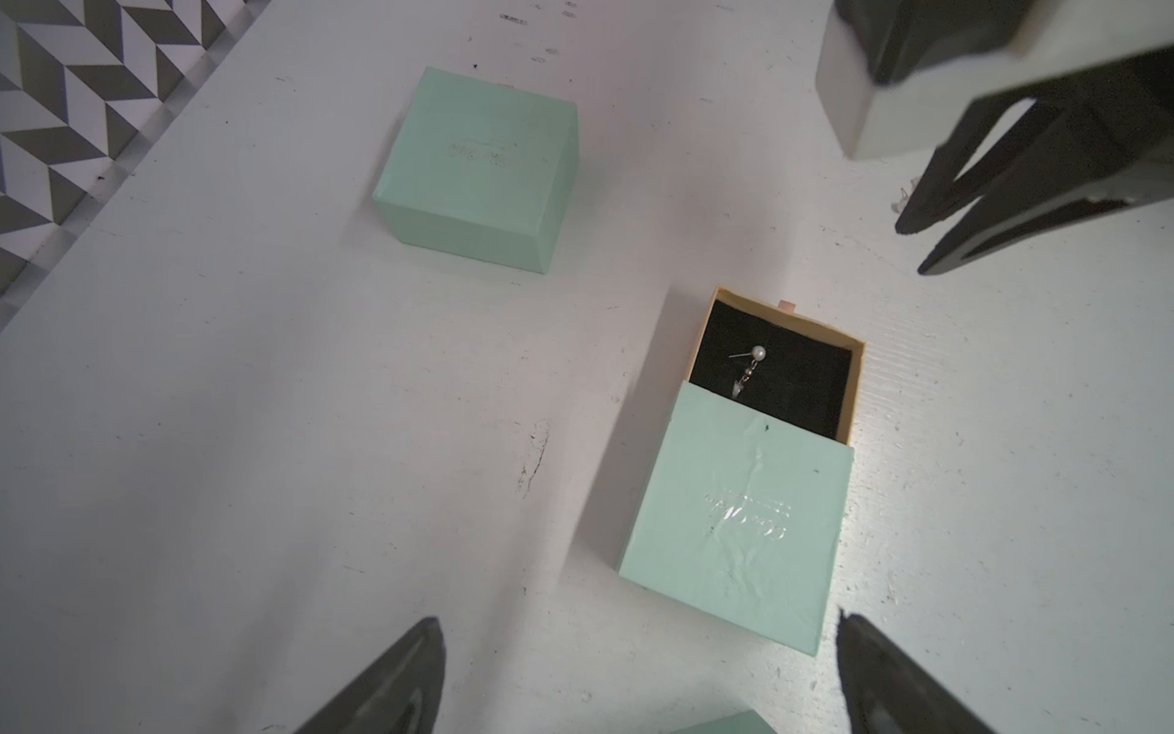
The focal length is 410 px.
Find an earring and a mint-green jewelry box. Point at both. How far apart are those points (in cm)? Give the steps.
Earring: pixel (756, 353), depth ≈ 22.5 cm
Mint-green jewelry box: pixel (471, 194), depth ≈ 22.0 cm
Difference across the image ≈ 17.4 cm
Depth difference = 22.5 - 22.0 = 0.5 cm
Distance = √(difference across the image² + depth difference²) = √(17.4² + 0.5²) = 17.4 cm
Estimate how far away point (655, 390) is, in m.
0.24
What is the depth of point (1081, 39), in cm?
8.2
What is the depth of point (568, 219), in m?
0.26
